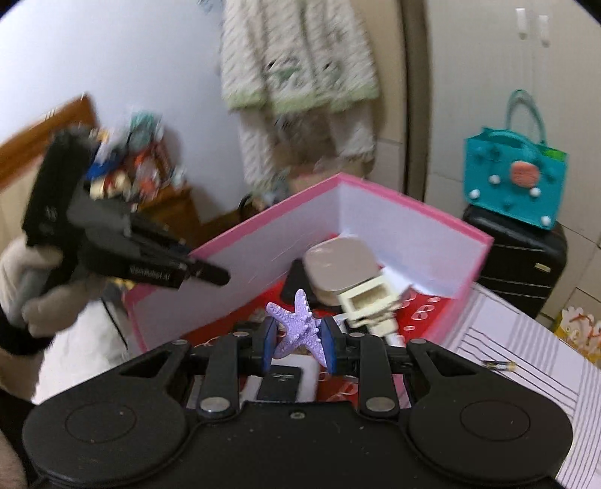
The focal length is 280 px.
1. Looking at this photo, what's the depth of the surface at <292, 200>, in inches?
12.2 inches
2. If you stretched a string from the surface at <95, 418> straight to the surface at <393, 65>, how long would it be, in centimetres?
122.5 centimetres
